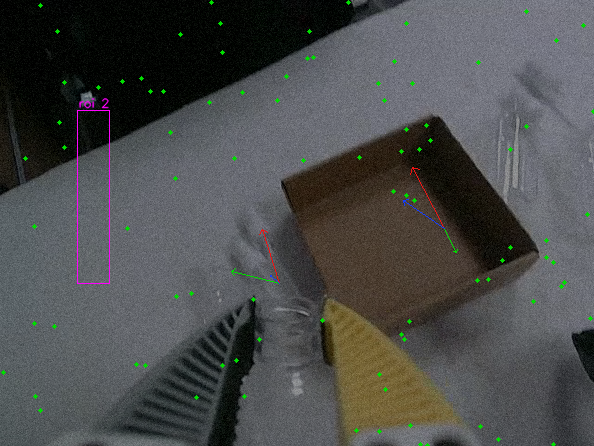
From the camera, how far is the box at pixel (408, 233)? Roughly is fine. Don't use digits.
Thirty-eight centimetres.
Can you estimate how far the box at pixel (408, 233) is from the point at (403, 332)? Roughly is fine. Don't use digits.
Nine centimetres.
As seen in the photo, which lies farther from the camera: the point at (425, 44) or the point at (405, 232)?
The point at (425, 44).
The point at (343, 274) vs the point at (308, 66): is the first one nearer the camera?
Yes.
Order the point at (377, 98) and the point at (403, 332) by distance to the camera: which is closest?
The point at (403, 332).
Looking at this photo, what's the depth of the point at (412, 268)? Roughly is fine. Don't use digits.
Thirty-seven centimetres.
